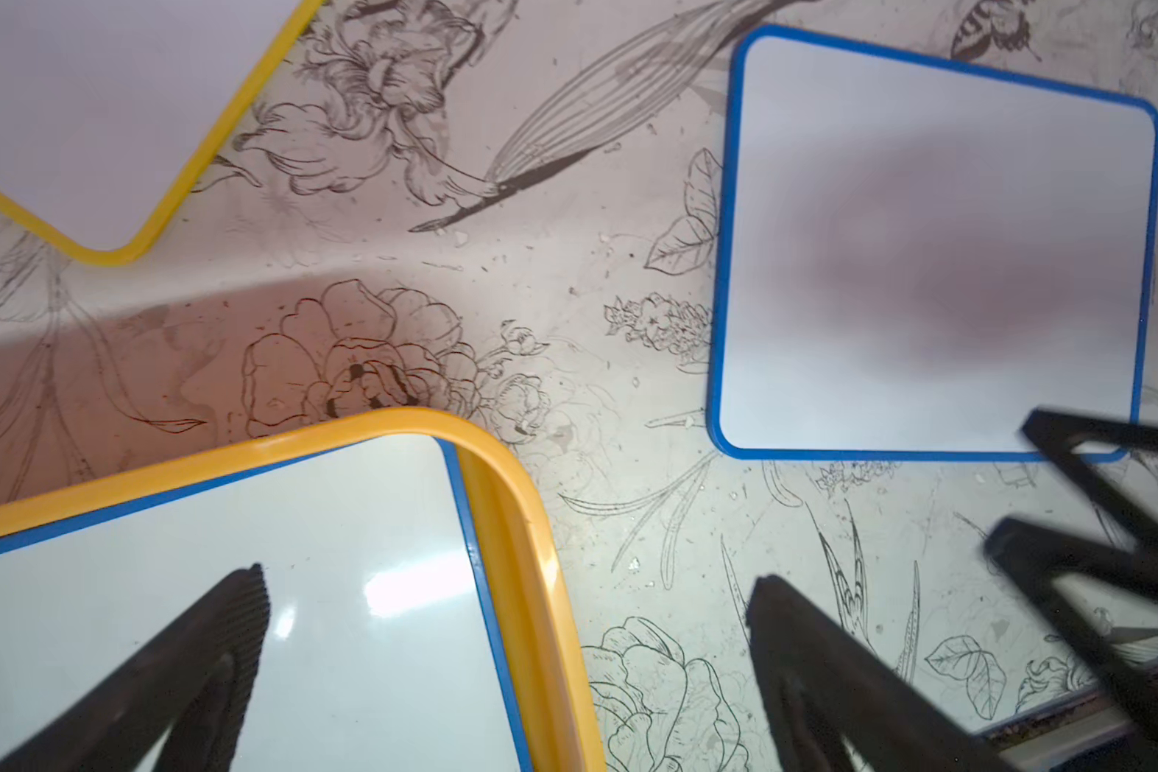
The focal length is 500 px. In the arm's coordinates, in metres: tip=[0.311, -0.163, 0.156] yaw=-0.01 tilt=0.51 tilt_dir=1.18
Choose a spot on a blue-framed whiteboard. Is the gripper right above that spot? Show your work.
Blue-framed whiteboard: pixel (932, 285)
Where the gripper would land: (448, 435)
Error right in the image ≈ 0.279 m
Error up in the image ≈ 0.070 m
Image right, in the arm's axes = (cos(yaw), sin(yaw)) = (cos(-0.01), sin(-0.01)) = (1.000, -0.010)
Image up, in the arm's axes = (-sin(yaw), cos(yaw)) = (0.010, 1.000)
Move = error right × image right + error up × image up = 0.279 × (1.000, -0.010) + 0.070 × (0.010, 1.000) = (0.280, 0.067) m
New position = tip + move = (0.311, -0.163) + (0.280, 0.067) = (0.591, -0.096) m
Distance to move = √(0.280² + 0.067²) = 0.288 m
Lined up (within 0.02 m)? 0.288 ≥ 0.02, so no
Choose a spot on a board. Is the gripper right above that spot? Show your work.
Board: pixel (58, 37)
Where the gripper would land: (448, 435)
Error right in the image ≈ -0.155 m
Error up in the image ≈ 0.156 m
Image right, in the arm's axes = (cos(yaw), sin(yaw)) = (cos(-0.01), sin(-0.01)) = (1.000, -0.010)
Image up, in the arm's axes = (-sin(yaw), cos(yaw)) = (0.010, 1.000)
Move = error right × image right + error up × image up = -0.155 × (1.000, -0.010) + 0.156 × (0.010, 1.000) = (-0.153, 0.158) m
New position = tip + move = (0.311, -0.163) + (-0.153, 0.158) = (0.158, -0.005) m
Distance to move = √((-0.153)² + 0.158²) = 0.220 m
Lined up (within 0.02 m)? 0.220 ≥ 0.02, so no
